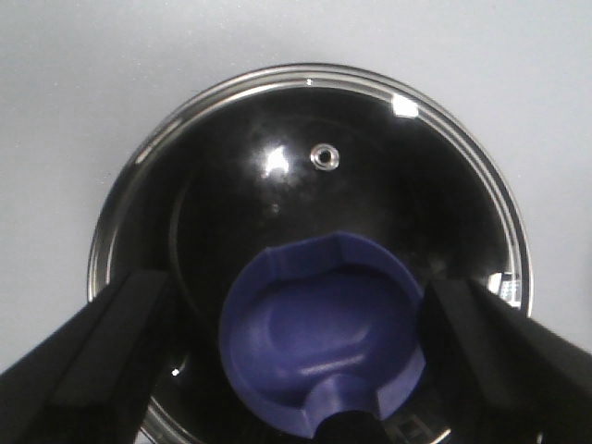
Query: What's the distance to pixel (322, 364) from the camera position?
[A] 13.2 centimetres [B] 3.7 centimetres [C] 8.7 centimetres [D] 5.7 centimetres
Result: [A] 13.2 centimetres
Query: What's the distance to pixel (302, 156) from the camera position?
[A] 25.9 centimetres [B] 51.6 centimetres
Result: [A] 25.9 centimetres
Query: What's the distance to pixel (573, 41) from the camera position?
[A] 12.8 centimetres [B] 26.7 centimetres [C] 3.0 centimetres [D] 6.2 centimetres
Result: [B] 26.7 centimetres
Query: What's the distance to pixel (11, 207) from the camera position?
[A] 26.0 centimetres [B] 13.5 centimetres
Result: [A] 26.0 centimetres
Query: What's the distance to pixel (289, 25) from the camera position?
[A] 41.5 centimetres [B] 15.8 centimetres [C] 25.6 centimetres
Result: [C] 25.6 centimetres
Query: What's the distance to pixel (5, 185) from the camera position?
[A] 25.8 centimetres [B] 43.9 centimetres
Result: [A] 25.8 centimetres
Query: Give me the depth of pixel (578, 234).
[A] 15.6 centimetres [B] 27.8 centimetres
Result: [B] 27.8 centimetres
